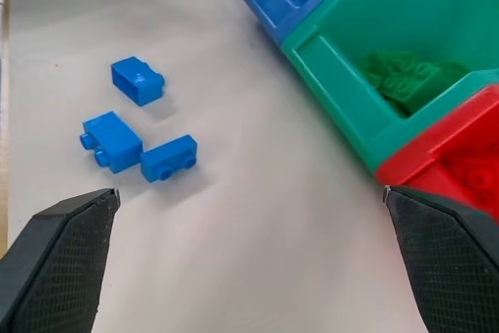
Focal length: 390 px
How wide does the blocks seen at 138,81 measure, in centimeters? 2.6 cm
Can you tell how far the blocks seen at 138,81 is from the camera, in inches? 9.8 in
